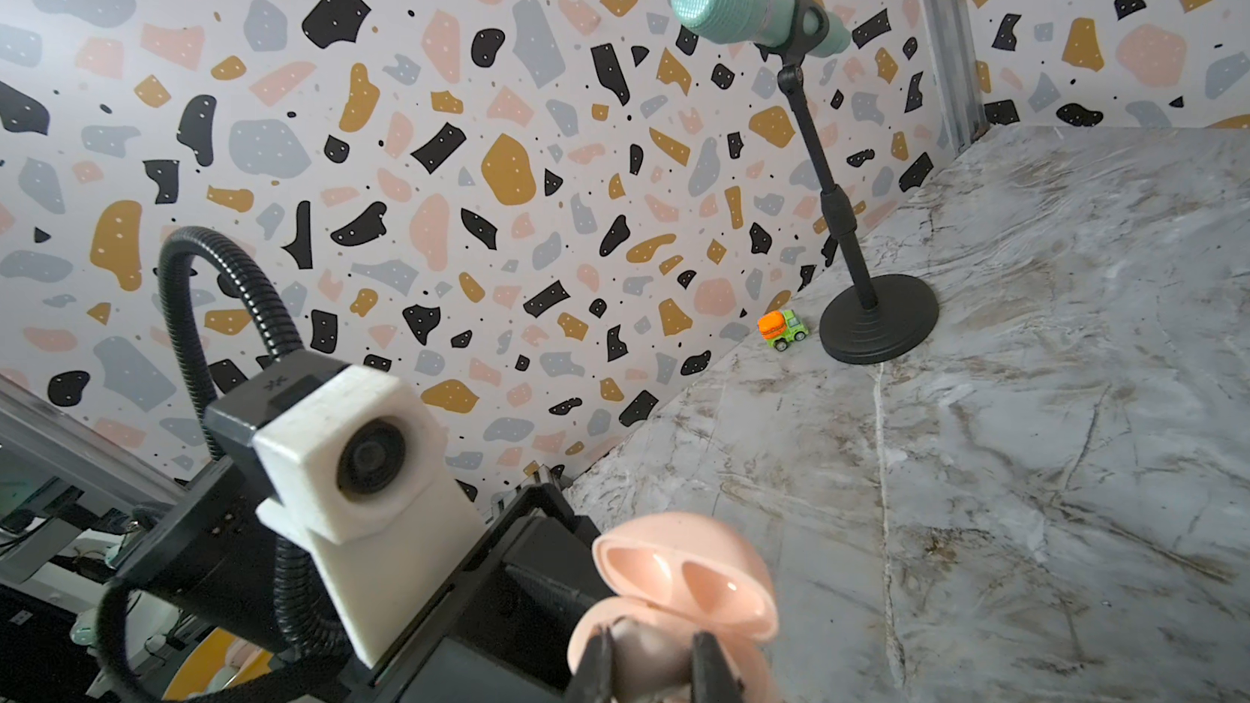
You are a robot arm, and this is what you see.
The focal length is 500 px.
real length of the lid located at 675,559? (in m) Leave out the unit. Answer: 0.042
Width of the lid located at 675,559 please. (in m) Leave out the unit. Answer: 0.022
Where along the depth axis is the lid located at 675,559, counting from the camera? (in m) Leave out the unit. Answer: 0.114
